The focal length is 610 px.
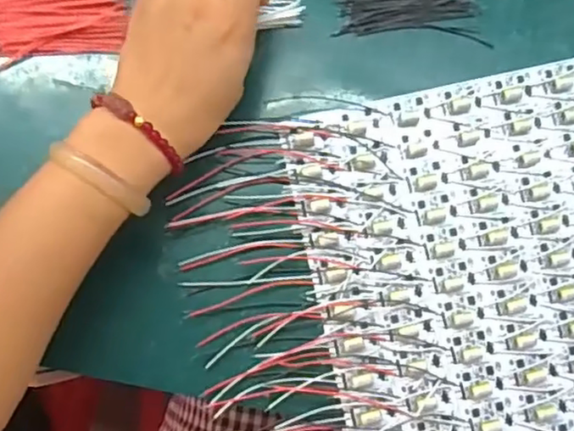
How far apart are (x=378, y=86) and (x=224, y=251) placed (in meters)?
0.150

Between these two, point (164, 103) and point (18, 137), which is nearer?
point (164, 103)

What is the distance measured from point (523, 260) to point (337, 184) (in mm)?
129

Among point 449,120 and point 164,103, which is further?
point 449,120

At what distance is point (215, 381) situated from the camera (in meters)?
0.369

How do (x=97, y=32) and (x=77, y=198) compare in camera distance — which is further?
(x=97, y=32)

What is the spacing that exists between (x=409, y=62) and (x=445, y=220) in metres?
0.111

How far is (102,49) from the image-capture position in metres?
0.422

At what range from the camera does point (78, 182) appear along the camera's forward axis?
0.334 m

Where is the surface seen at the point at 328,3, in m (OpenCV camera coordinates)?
(0.029, -0.141, 0.420)

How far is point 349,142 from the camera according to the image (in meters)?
0.399

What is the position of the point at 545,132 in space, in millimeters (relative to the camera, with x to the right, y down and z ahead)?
(170, -54, 394)

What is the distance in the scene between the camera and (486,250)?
0.381 metres

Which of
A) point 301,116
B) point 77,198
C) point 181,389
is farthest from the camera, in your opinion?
point 301,116

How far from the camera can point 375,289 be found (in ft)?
1.240

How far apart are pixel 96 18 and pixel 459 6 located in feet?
0.791

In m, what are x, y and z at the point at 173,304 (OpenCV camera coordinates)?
(-0.070, 0.056, 0.381)

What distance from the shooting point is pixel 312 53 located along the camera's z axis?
0.416 metres

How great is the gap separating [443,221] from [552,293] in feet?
0.272

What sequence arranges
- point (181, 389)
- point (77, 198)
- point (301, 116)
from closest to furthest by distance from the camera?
point (77, 198) < point (181, 389) < point (301, 116)

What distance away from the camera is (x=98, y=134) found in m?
0.341

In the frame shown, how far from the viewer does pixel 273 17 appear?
0.417 m

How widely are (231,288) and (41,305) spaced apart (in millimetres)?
110
